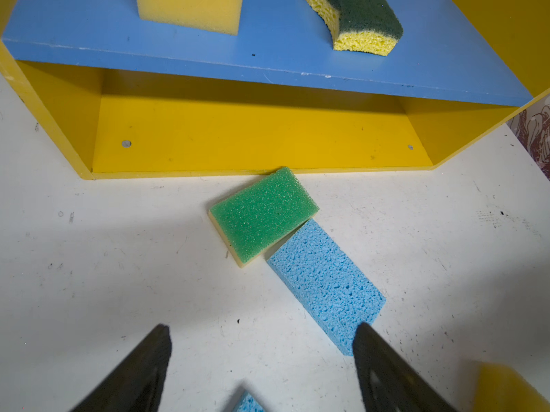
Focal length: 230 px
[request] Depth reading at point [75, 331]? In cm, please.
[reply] 18.8 cm
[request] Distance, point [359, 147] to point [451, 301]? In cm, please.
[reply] 22.7 cm
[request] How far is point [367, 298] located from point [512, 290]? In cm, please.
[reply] 25.0 cm
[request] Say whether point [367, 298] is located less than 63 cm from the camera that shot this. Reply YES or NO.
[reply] YES
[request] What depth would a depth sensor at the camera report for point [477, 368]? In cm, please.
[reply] 28.7 cm
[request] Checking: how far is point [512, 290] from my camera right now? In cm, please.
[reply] 35.4 cm
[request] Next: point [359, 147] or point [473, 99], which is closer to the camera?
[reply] Point [473, 99]
